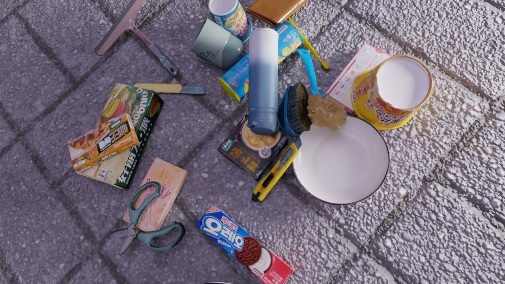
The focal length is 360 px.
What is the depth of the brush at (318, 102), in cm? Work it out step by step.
Edge pixels: (297, 50), (344, 124)
True size across the view ≈ 18.9 cm
Apparent size = sqrt((344 - 297)^2 + (124 - 50)^2) = 88 px
Distance from the camera = focal length * true size / apparent size = 360 * 18.9 / 88 = 77.3 cm
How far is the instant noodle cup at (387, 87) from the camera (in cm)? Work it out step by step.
Edge pixels: (351, 92), (432, 92)
True size across the view ≈ 16.0 cm
Apparent size = 432 - 351 = 81 px
Distance from the camera = focal length * true size / apparent size = 360 * 16.0 / 81 = 71.1 cm
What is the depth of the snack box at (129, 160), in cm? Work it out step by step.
Edge pixels: (140, 88), (102, 181)
True size across the view ≈ 24.2 cm
Apparent size = sqrt((140 - 102)^2 + (181 - 88)^2) = 100 px
Distance from the camera = focal length * true size / apparent size = 360 * 24.2 / 100 = 87.1 cm
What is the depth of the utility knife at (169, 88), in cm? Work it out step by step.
Edge pixels: (134, 86), (203, 89)
True size across the view ≈ 17.4 cm
Apparent size = sqrt((203 - 134)^2 + (89 - 86)^2) = 69 px
Distance from the camera = focal length * true size / apparent size = 360 * 17.4 / 69 = 90.8 cm
